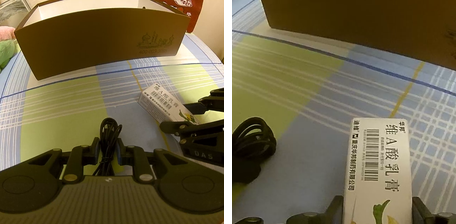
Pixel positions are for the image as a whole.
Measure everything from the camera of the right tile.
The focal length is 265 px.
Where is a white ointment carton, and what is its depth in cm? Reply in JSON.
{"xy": [378, 164], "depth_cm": 14.4}
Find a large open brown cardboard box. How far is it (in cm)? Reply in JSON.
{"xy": [413, 2], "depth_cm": 19.7}
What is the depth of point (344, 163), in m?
0.191
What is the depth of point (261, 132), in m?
0.181
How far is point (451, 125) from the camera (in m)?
0.210
